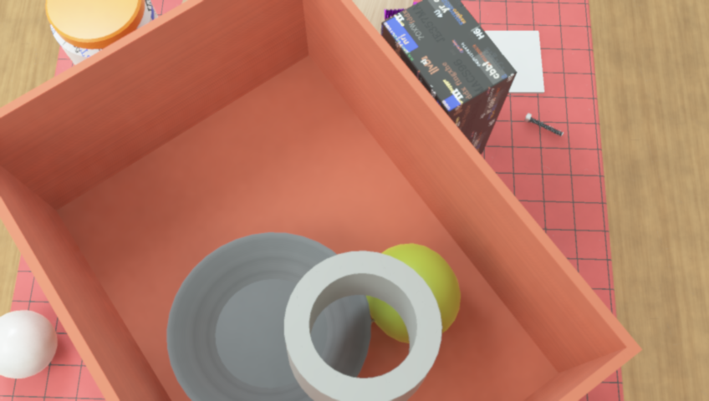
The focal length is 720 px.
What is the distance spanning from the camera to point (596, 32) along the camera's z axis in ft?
4.941

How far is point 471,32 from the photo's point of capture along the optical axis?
0.559 meters

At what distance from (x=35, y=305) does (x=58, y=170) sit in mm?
127

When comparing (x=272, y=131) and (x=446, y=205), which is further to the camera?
(x=272, y=131)

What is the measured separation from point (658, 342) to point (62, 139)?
1.096 meters

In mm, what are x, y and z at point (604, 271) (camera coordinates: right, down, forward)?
(229, 65, 663)

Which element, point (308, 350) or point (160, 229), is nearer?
point (308, 350)

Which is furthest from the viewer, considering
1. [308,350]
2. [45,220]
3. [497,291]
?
[497,291]

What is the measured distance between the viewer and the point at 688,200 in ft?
4.541

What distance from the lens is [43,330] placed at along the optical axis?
60.4cm

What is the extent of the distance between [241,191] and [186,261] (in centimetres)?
8.2

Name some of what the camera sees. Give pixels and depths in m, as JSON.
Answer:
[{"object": "bolt", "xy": [543, 124], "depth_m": 0.704}, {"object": "ball", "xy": [25, 343], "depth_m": 0.589}, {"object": "plate", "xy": [248, 322], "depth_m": 0.605}]

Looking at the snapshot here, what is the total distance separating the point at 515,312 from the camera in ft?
2.080

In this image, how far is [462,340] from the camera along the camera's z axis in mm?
638

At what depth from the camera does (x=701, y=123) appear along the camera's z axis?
1438 millimetres

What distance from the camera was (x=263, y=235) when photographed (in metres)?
0.621

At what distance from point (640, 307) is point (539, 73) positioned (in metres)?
0.751

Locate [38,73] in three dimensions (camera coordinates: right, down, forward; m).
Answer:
(-0.642, -0.258, 1.473)
